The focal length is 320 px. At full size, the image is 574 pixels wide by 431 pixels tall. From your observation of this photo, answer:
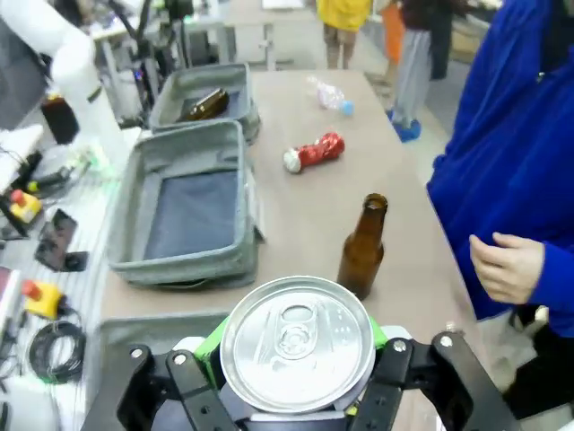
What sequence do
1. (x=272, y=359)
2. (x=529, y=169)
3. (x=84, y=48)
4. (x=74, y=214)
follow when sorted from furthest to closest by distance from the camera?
(x=74, y=214), (x=84, y=48), (x=529, y=169), (x=272, y=359)

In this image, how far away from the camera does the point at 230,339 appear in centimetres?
11.8

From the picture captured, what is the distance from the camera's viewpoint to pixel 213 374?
114 mm

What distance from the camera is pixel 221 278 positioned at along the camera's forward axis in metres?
0.484

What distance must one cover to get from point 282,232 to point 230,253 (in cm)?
15.1

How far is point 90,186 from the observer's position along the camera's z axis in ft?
2.770

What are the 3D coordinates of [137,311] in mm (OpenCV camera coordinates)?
(-234, 137, 456)

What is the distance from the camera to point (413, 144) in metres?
2.088

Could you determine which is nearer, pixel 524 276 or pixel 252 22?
pixel 524 276

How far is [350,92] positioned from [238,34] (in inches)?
78.77

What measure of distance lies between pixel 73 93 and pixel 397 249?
0.848 meters

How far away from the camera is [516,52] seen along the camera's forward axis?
35.2cm

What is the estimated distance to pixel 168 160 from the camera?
24.70 inches

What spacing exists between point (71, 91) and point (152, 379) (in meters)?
0.855

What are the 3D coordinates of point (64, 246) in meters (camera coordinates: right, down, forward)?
(-0.517, 0.054, 0.625)

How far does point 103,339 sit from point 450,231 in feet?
1.994

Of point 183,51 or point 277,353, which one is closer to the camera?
point 277,353

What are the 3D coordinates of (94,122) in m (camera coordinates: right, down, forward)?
(-0.557, -0.288, 0.790)

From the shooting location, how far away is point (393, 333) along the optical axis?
0.123 metres

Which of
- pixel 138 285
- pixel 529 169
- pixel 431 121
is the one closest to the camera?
pixel 529 169

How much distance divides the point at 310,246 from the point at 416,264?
0.178 metres

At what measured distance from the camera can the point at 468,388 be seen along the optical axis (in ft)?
0.265

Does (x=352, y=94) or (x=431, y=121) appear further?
(x=431, y=121)
